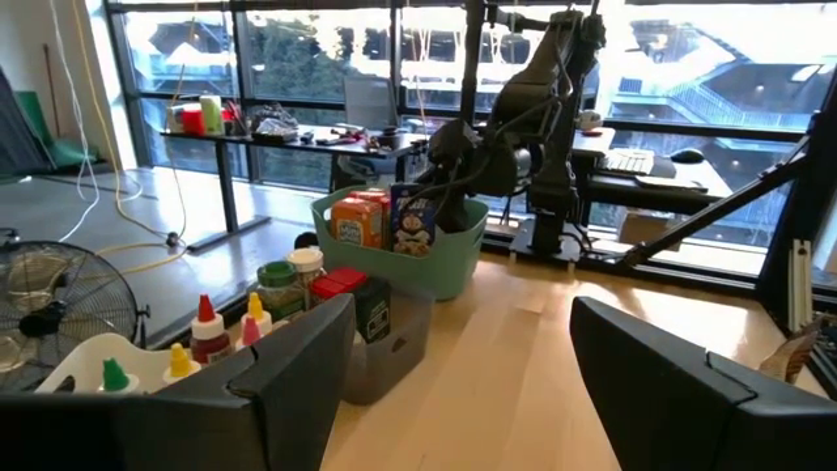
From the wrist camera's view, if the gripper slides right, is it moving toward or away from the small bottle at (181, 364)? -> Away from
Should a rope on the tiny bottle at (114, 373) be pulled leftwards to centre it in the frame? -> No
If every pixel's y were replaced by height minus y, which side would the tiny bottle at (114, 373) land on, right or left? -> Left
If the small bottle at (181, 364) were pushed a little toward the right edge of the frame, would it get farther from the centre? -> No
